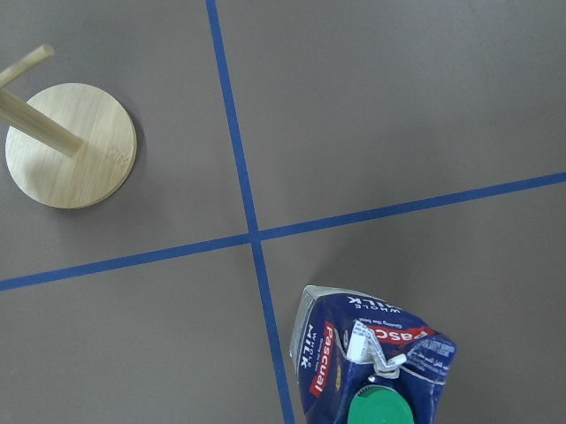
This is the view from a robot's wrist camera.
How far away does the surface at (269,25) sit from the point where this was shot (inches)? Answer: 17.4
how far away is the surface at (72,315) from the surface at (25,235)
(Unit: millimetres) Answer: 94
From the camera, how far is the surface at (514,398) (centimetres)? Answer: 40.0
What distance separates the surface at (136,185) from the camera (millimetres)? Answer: 417
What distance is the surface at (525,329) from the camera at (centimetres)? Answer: 40.8
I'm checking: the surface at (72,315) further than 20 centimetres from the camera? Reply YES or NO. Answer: YES
